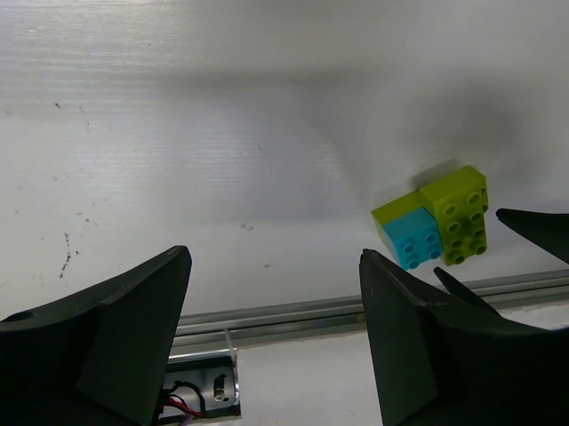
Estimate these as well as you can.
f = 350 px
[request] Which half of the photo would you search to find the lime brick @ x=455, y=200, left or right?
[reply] right
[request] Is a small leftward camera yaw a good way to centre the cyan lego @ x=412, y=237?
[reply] no
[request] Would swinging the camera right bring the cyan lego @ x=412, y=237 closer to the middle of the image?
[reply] yes
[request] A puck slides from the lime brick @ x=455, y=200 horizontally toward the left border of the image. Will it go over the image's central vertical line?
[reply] yes
